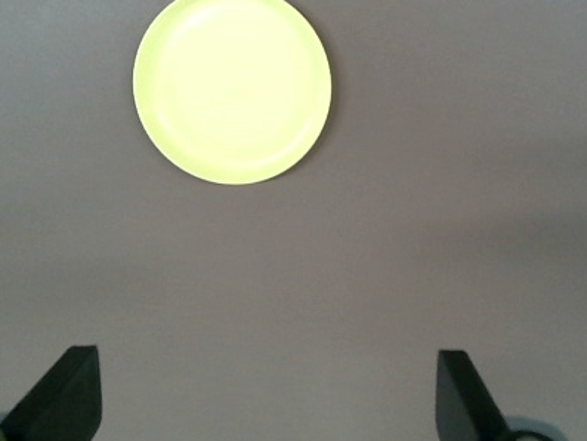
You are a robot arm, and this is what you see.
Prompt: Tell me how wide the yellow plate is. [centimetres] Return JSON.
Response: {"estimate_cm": 18.5}

